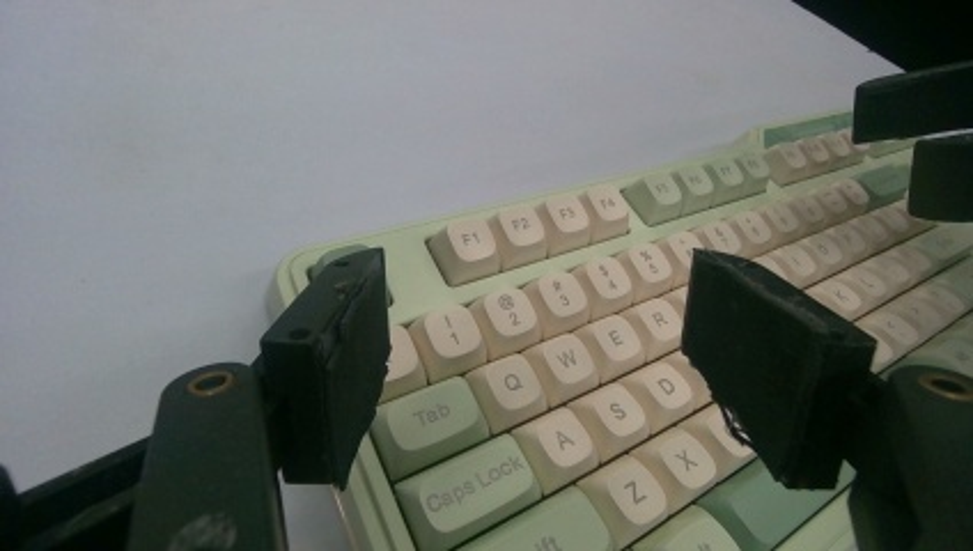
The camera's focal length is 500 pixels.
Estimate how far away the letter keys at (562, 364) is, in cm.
13.3
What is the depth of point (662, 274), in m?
0.167
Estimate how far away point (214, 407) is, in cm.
6.5
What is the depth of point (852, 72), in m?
0.418
